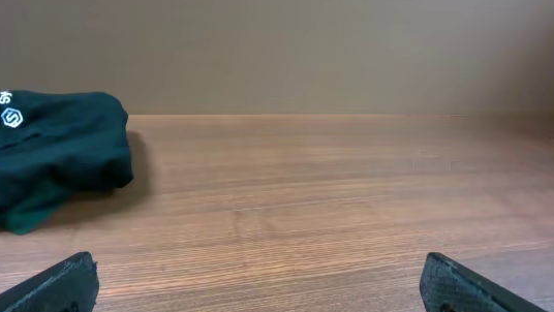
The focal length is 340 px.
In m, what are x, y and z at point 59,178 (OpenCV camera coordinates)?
(-0.220, 0.022, 0.327)

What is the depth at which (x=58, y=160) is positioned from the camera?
1.045ft

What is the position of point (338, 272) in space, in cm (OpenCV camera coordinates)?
(5.9, 11.1, 32.6)

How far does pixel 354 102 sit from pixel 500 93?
360 mm

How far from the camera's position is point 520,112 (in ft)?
2.68

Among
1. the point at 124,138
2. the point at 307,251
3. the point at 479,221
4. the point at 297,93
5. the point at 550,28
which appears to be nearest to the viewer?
the point at 307,251

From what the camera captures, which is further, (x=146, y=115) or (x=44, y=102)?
(x=146, y=115)

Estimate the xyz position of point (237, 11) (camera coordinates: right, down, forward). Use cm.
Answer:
(-6.5, -23.4, 53.6)

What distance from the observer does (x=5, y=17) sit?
1.503 ft

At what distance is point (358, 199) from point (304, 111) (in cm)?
27.7

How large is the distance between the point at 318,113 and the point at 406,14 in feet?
0.78

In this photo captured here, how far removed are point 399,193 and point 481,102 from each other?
463 millimetres

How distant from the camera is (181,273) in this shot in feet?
0.99

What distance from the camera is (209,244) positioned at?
1.105 ft

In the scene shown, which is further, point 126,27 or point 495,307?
point 126,27

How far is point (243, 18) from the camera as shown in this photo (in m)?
0.54

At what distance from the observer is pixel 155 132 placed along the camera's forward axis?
1.738 ft

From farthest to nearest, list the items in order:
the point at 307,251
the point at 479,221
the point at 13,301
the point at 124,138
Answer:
1. the point at 479,221
2. the point at 124,138
3. the point at 307,251
4. the point at 13,301

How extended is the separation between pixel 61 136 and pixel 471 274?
414 mm

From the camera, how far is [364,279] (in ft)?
1.06

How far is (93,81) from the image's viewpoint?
536 millimetres

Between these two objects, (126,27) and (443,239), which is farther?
(126,27)

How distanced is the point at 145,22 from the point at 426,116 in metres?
0.58
